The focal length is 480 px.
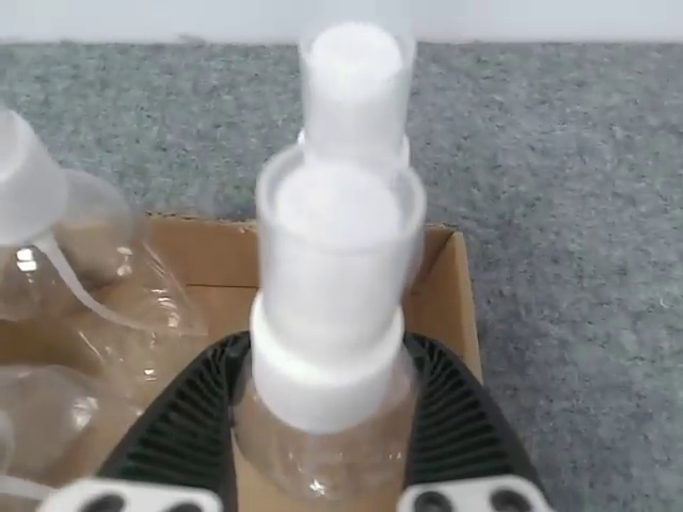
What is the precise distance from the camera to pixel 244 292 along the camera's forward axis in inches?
8.97

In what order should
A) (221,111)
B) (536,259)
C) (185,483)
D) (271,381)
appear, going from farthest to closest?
(221,111) → (536,259) → (271,381) → (185,483)

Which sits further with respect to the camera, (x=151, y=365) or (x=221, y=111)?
(x=221, y=111)

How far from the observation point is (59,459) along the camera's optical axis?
201 mm

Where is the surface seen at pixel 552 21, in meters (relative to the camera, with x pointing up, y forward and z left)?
(0.155, 0.318, -0.132)

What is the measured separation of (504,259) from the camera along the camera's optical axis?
0.25m

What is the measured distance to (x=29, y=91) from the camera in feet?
0.98

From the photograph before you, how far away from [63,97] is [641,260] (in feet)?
1.15

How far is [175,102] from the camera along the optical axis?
0.30 m

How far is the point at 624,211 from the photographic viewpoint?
27.2 cm

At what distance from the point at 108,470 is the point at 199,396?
0.02 m

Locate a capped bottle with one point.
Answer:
(319, 452)

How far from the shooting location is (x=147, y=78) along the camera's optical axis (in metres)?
0.31

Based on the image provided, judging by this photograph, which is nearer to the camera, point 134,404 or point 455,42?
point 134,404

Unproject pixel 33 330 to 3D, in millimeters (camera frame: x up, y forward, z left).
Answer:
(-34, 225, 148)

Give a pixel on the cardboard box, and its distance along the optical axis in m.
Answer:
[448, 268], 0.202 m

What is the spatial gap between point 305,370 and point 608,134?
28.1 cm

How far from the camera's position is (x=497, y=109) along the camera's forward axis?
0.31 metres

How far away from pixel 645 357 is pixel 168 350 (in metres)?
0.22
